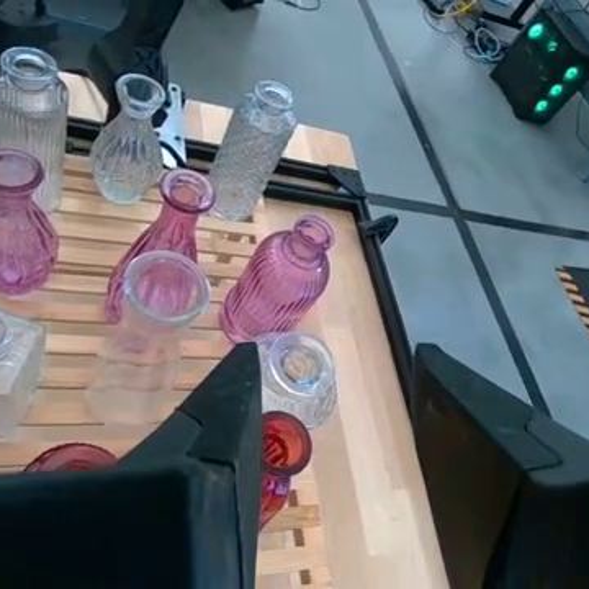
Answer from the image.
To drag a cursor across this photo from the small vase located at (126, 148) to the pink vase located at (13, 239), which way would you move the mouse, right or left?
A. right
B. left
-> B. left
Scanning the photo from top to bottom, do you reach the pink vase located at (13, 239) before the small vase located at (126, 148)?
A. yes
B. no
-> B. no
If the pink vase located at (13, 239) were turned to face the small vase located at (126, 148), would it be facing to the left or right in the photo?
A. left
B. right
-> B. right
